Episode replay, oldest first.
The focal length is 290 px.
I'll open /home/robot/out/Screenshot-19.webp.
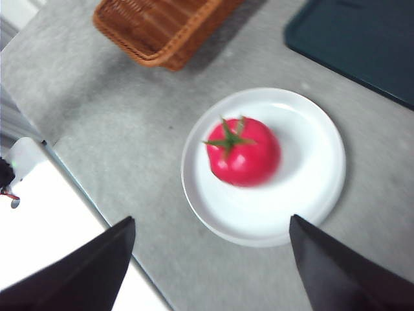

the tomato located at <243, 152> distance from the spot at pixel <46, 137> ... 37.7 centimetres
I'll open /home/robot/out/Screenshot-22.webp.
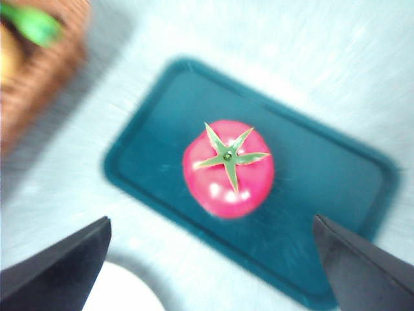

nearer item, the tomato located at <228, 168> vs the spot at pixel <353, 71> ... the tomato located at <228, 168>
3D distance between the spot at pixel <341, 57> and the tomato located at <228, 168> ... 19.8 centimetres
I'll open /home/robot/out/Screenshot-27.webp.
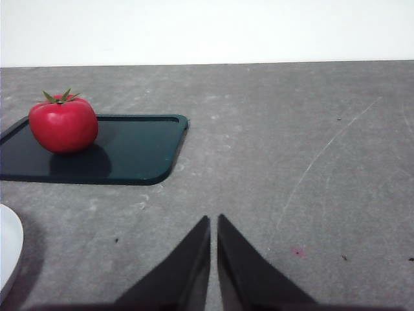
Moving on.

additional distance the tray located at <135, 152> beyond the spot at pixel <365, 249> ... 13.4 centimetres
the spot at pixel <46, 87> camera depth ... 60.7 centimetres
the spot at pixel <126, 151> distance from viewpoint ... 37.9 centimetres
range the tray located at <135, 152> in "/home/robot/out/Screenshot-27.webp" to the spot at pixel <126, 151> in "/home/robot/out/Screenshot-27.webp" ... 1.3 centimetres
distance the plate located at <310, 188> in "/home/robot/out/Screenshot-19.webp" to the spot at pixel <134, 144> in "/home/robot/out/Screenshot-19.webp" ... 25.3 centimetres
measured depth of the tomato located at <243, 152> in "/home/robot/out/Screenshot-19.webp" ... 29.2 centimetres
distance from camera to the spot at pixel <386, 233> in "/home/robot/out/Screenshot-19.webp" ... 28.1 centimetres
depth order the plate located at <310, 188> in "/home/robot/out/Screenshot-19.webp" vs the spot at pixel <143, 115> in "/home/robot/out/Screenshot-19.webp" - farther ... the spot at pixel <143, 115> in "/home/robot/out/Screenshot-19.webp"
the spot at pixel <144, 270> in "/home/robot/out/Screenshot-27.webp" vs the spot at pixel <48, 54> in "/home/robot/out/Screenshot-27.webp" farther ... the spot at pixel <48, 54> in "/home/robot/out/Screenshot-27.webp"
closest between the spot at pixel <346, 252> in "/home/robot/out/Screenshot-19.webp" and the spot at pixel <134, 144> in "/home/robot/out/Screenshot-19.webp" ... the spot at pixel <346, 252> in "/home/robot/out/Screenshot-19.webp"
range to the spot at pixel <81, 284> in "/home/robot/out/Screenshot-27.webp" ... 22.9 centimetres
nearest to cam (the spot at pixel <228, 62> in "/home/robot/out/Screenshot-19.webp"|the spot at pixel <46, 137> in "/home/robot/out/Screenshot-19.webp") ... the spot at pixel <228, 62> in "/home/robot/out/Screenshot-19.webp"
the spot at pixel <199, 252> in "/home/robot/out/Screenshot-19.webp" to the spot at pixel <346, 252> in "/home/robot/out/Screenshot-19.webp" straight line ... 26.8 centimetres
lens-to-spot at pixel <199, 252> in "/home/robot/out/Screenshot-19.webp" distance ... 33.8 centimetres
